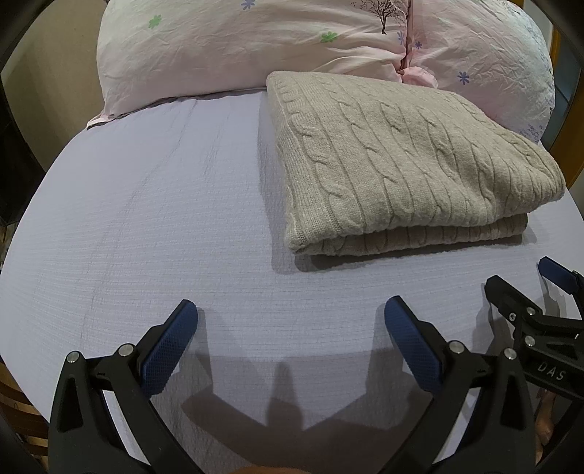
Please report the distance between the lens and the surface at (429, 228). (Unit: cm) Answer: 12.3
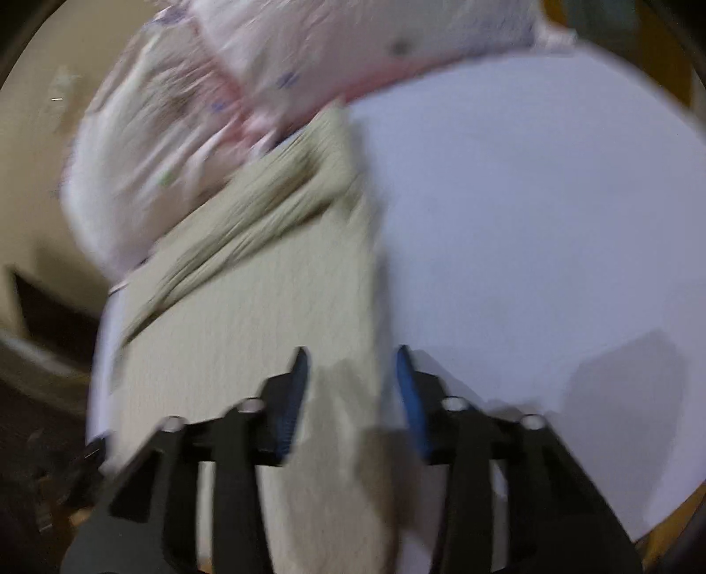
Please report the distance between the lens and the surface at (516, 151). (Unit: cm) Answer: 14.2
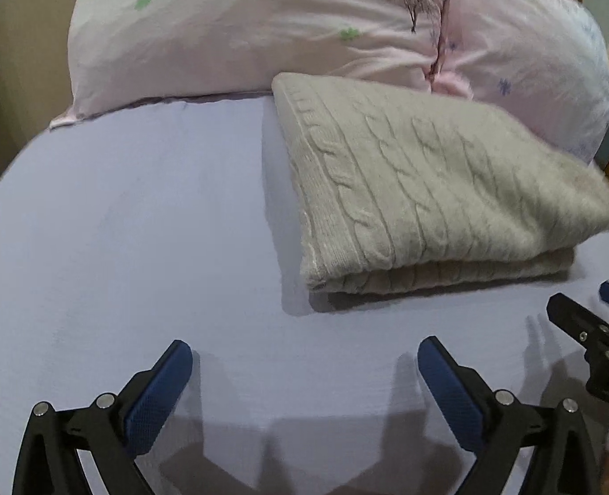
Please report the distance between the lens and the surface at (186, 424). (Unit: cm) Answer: 9.1
